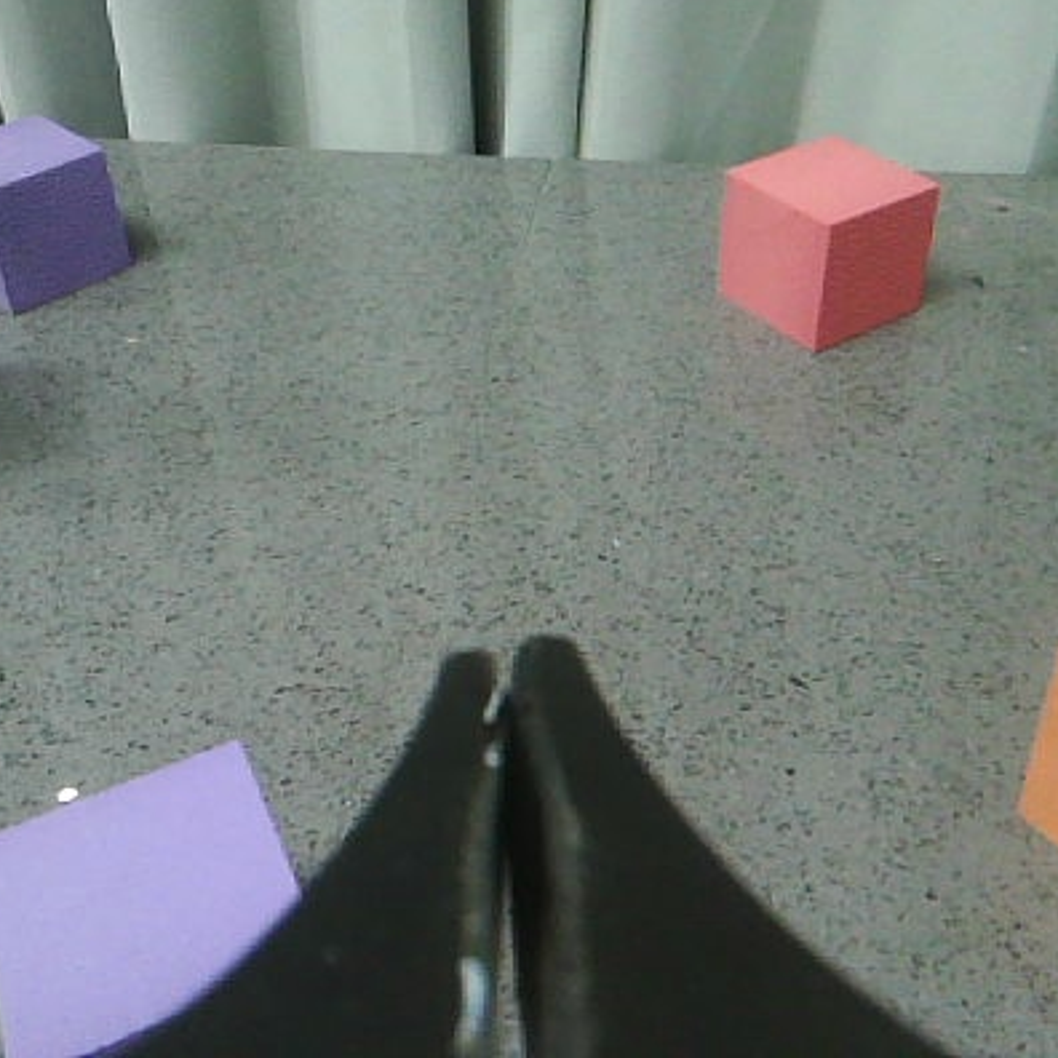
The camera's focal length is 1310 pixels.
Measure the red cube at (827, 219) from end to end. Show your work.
True size ≈ 9.2 cm
Opposite edges: (807, 345), (840, 139)
Size in pixels = √((840 - 807)² + (345 - 139)²) = 209 px
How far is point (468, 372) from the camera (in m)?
0.53
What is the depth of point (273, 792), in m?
0.37
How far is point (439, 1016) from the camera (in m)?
0.06
